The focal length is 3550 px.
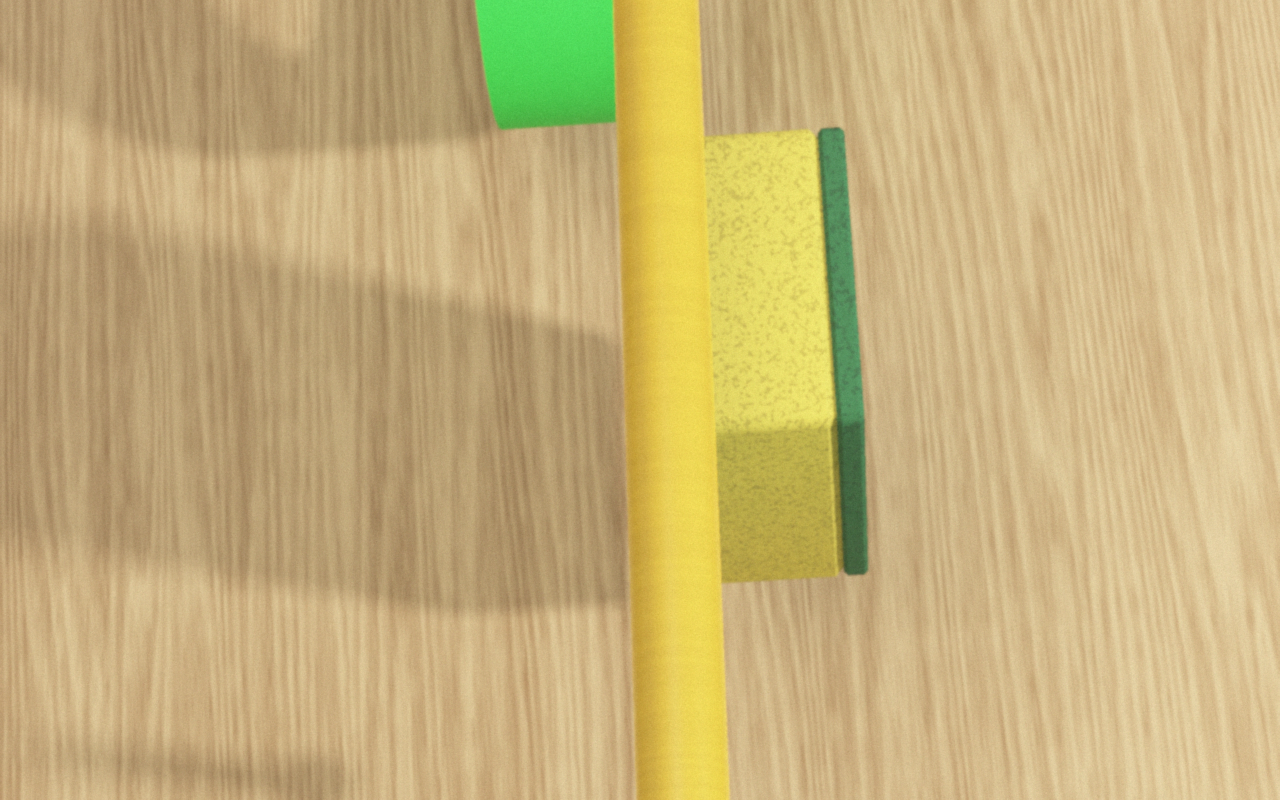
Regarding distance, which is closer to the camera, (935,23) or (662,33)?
(662,33)

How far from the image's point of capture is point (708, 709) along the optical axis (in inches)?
27.01

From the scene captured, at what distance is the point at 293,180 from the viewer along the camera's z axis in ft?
3.189

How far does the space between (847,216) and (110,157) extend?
0.919 feet

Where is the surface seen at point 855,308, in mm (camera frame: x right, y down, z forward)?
(47, -20, 768)

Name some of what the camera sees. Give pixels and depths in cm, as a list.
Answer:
- sponge [785,357]: 76.5 cm

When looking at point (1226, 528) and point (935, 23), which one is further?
point (935, 23)

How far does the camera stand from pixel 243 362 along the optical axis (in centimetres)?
95.3

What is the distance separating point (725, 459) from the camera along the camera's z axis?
0.777 metres

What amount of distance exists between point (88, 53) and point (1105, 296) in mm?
290

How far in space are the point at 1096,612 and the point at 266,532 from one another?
218 mm

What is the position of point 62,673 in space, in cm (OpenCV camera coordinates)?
(-15.1, 7.1, 92.5)

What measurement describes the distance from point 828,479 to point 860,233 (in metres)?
0.175

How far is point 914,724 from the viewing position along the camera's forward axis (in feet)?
2.966

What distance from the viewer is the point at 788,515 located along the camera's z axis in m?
0.814

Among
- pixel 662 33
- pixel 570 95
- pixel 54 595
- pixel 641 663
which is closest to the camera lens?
pixel 641 663

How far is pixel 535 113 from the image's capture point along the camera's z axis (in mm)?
885

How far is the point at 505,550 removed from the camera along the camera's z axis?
3.047ft
